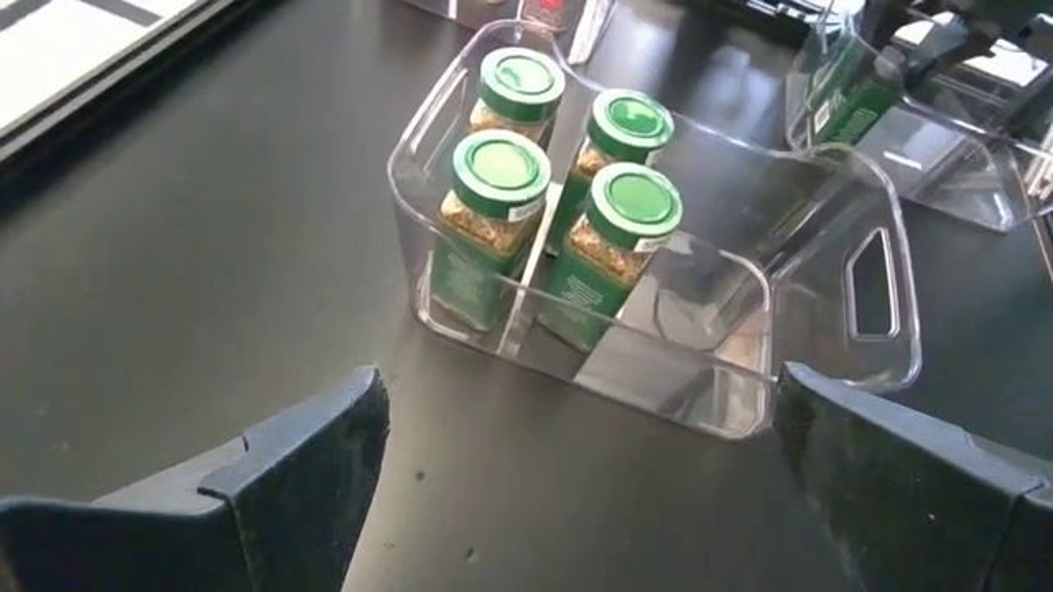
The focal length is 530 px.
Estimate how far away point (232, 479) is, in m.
0.061
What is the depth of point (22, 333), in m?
0.265
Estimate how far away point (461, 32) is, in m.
0.477
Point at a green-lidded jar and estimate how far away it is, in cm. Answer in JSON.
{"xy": [491, 208], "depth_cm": 23.2}
